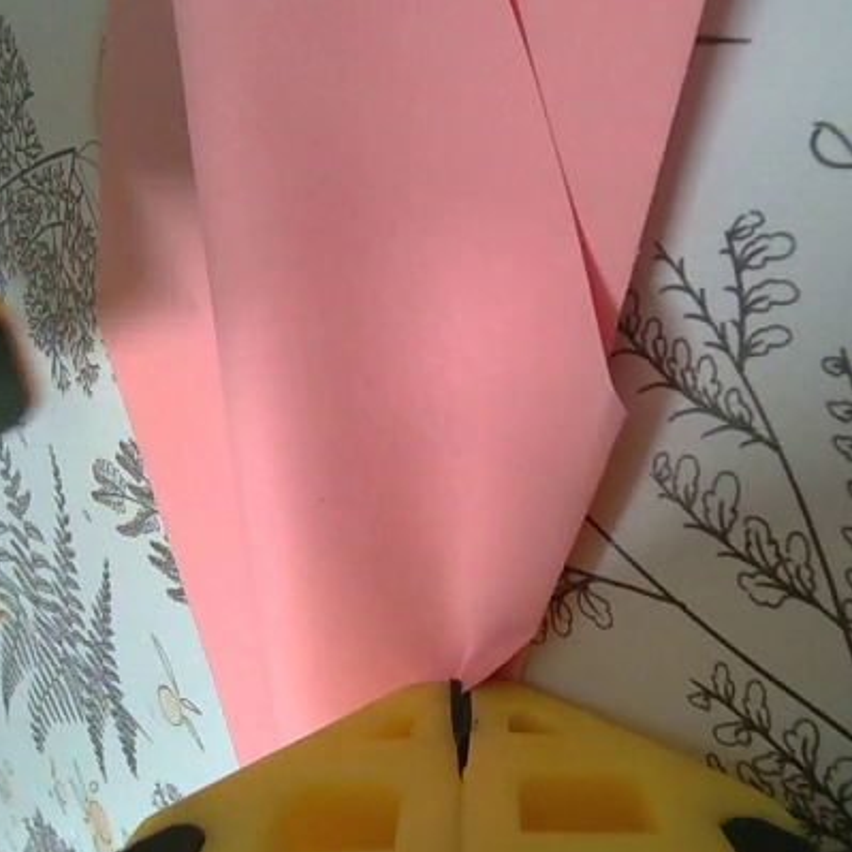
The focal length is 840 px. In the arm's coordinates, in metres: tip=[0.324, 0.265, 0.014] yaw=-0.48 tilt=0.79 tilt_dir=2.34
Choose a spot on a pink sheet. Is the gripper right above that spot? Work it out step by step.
Pink sheet: at (417, 88)
Going straight down, the gripper lands at: (480, 712)
Offset right in the image ≈ 0.002 m
Offset up in the image ≈ 0.067 m
Image right, in the arm's axes = (cos(yaw), sin(yaw)) = (cos(-0.48), sin(-0.48)) = (0.887, -0.462)
Image up, in the arm's axes = (-sin(yaw), cos(yaw)) = (0.462, 0.887)
Move = offset right * image right + offset up * image up = 0.002 * (0.887, -0.462) + 0.067 * (0.462, 0.887) = (0.033, 0.059) m
Target = tip + move = (0.324, 0.265) + (0.033, 0.059) = (0.357, 0.324) m
Length of the move = sqrt(0.033^2 + 0.059^2) = 0.068 m
Lined up (within 0.02 m)? 0.068 >= 0.02, so no
